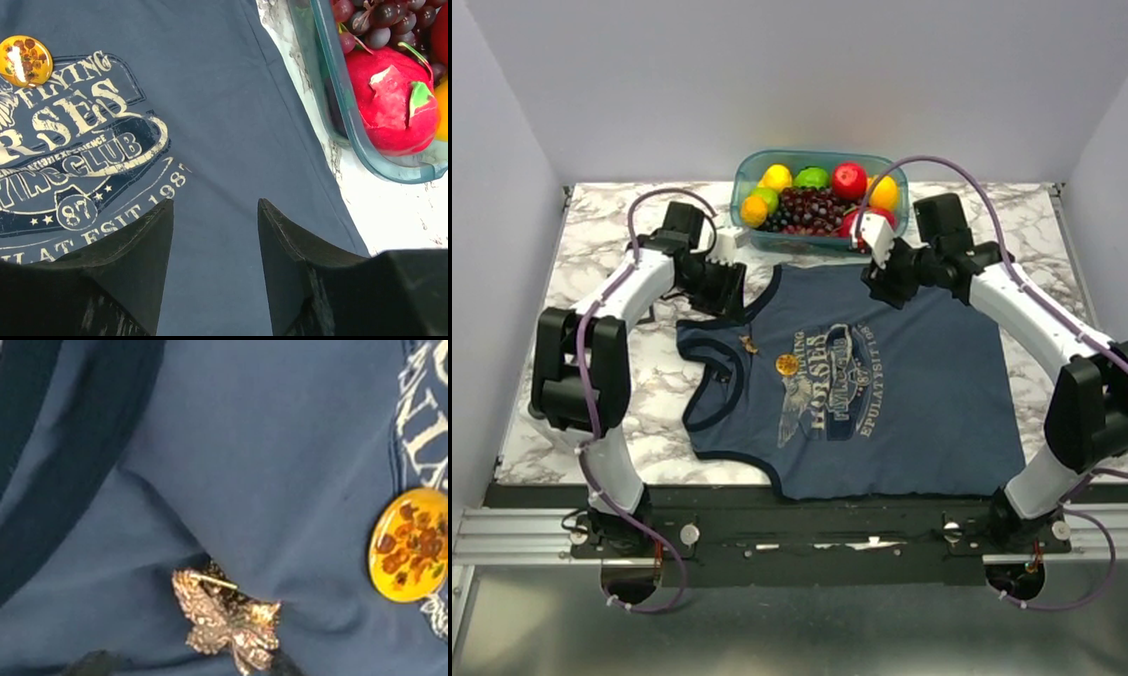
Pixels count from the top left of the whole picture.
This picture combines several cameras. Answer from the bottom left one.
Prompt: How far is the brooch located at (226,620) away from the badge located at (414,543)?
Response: 8.4 cm.

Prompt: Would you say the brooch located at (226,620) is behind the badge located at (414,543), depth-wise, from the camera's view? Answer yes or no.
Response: No.

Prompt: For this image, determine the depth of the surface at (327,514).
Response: 22.1 cm.

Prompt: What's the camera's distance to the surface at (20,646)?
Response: 19.7 cm.

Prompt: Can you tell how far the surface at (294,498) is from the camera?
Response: 21.1 cm.

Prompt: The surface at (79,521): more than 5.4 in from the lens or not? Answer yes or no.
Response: Yes.

